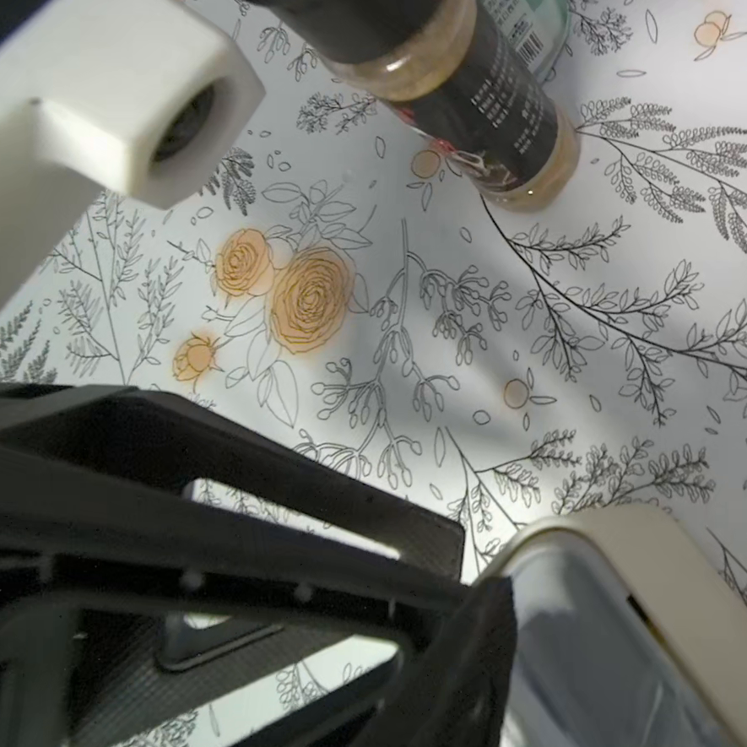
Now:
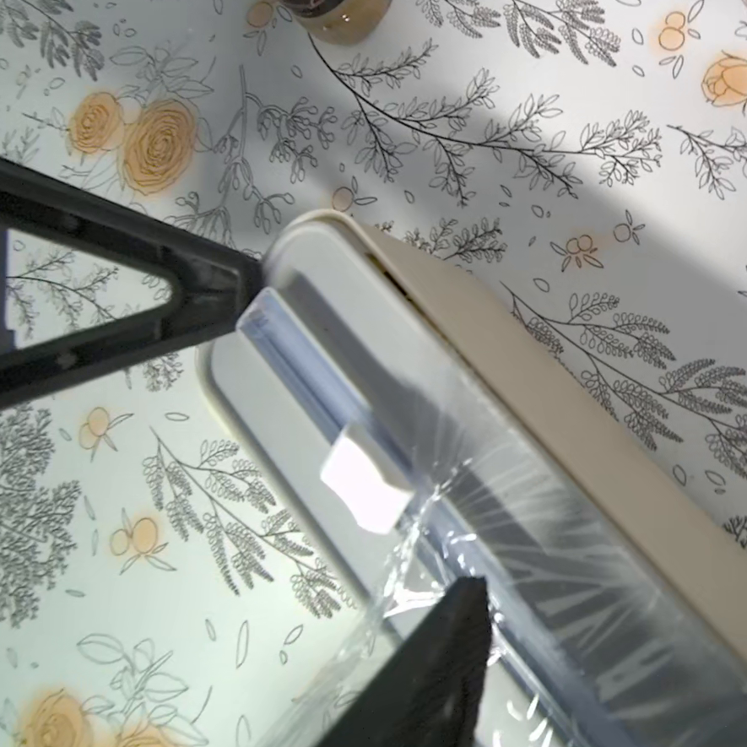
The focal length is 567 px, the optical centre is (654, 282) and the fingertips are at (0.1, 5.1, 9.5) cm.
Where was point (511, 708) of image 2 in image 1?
out of view
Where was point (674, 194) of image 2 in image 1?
out of view
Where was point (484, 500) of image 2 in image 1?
out of view
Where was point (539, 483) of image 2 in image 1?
out of view
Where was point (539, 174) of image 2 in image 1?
out of view
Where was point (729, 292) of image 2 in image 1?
out of view
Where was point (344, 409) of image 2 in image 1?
out of view
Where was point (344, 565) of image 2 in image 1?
out of view
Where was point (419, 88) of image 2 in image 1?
[607, 273]
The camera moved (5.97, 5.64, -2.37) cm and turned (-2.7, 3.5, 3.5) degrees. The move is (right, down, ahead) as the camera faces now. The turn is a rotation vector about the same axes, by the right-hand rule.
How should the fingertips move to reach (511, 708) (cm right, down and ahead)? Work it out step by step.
Same point in image 1: out of view, so can't triangulate
Estimated depth ≈ 10.2 cm
Right of the camera ≈ -2.6 cm
Down from the camera ≈ 7.2 cm
From the fingertips = (right, down, depth) − fingertips = (-2.6, 7.2, 10.2) − (0.1, 5.1, 9.5) = (-2.7, 2.1, 0.7) cm
Between the fingers? no
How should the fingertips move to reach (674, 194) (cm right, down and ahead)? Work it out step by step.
Same point in image 1: out of view, so can't triangulate
Estimated depth ≈ 17.9 cm
Right of the camera ≈ 0.6 cm
Down from the camera ≈ -2.6 cm
From the fingertips = (right, down, depth) − fingertips = (0.6, -2.6, 17.9) − (0.1, 5.1, 9.5) = (0.5, -7.7, 8.4) cm
Between the fingers? no
